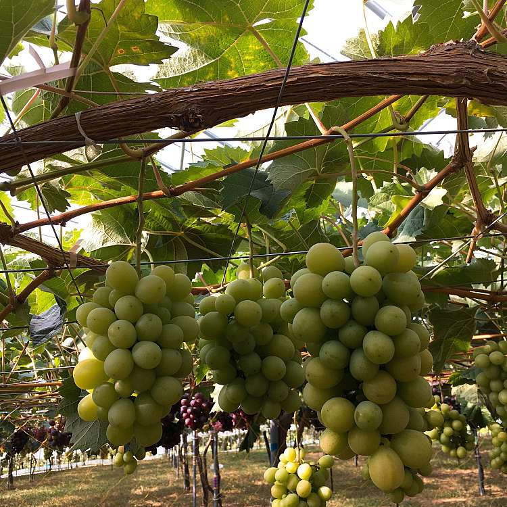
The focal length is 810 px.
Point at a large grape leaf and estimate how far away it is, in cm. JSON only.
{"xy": [307, 161], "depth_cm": 96.2}
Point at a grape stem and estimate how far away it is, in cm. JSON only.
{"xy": [353, 192], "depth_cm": 76.4}
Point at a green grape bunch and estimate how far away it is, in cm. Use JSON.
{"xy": [136, 352], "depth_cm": 79.8}
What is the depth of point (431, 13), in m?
0.954
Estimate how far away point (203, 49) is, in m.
0.966
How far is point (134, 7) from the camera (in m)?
0.876
